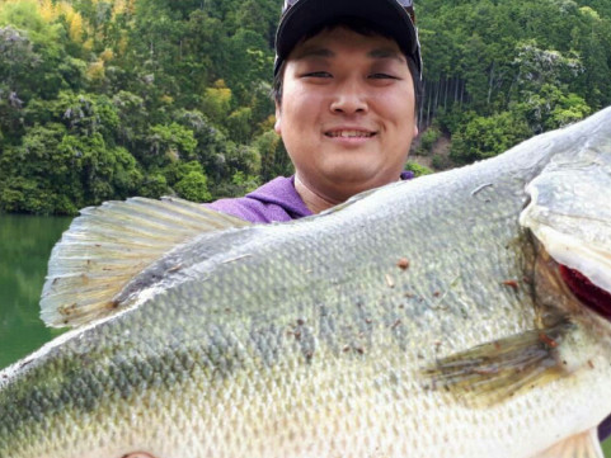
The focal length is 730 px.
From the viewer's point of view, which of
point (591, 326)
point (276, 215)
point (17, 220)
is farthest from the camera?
point (17, 220)

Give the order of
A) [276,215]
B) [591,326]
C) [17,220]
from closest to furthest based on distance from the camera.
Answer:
1. [591,326]
2. [276,215]
3. [17,220]

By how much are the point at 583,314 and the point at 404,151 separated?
4.05 feet

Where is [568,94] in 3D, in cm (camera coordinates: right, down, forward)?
(2115, -1081, 5801)

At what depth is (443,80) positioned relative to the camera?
68.5 m

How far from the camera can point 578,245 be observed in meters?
1.51

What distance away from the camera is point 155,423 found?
1.64 meters

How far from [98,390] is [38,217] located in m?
43.5

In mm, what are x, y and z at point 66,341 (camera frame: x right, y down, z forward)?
(-561, 268, 1734)

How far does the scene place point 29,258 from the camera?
28021 mm

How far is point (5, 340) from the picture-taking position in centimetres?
1571

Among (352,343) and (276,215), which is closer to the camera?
(352,343)

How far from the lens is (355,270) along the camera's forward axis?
1655 mm

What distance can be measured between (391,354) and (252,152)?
49512 mm

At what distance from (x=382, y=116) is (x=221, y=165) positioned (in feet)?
159

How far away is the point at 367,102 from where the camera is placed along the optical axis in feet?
8.29

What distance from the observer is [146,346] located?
1688 mm

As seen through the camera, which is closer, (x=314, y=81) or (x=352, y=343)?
(x=352, y=343)

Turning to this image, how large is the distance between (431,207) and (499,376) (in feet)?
1.41

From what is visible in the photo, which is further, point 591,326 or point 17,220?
point 17,220

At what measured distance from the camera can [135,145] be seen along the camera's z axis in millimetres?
48213

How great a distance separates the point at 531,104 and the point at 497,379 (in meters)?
60.0

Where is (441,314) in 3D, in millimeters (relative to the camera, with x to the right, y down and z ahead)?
(298, 187, 1573)
